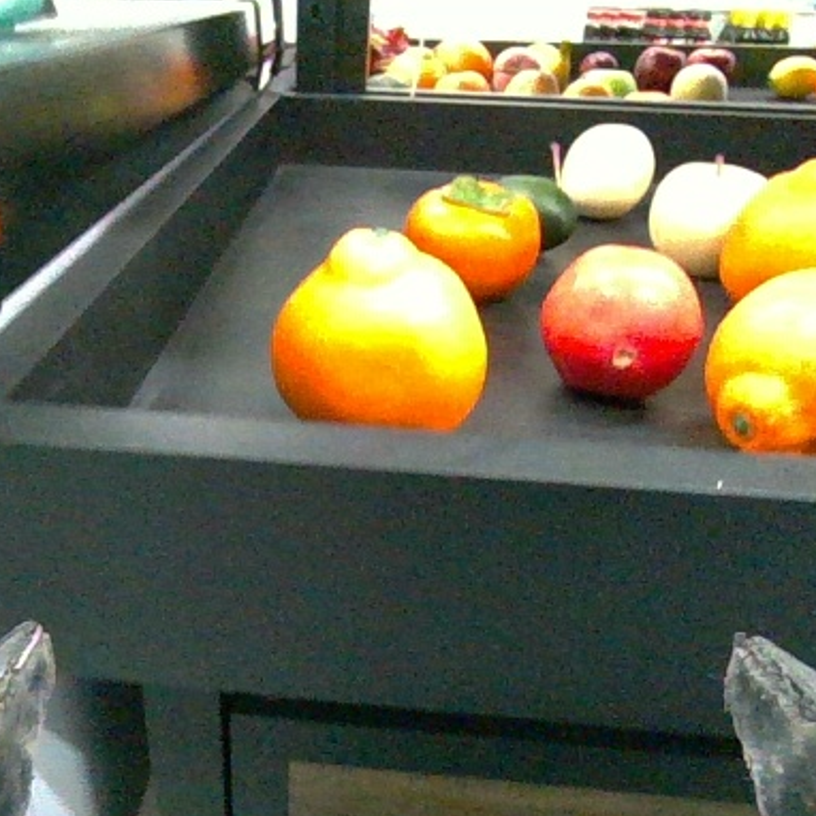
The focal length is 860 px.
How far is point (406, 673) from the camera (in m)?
0.237
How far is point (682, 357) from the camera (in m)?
0.385
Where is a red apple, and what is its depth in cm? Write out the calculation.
Position in the image: (624, 310)
Edge pixels: (541, 323), (703, 323)
Apparent size = 703 - 541 = 162 px
Physical size ≈ 7.2 cm
Depth = focal length × physical size / apparent size = 860 × 7.2 / 162 = 38.2 cm
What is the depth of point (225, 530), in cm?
22.1
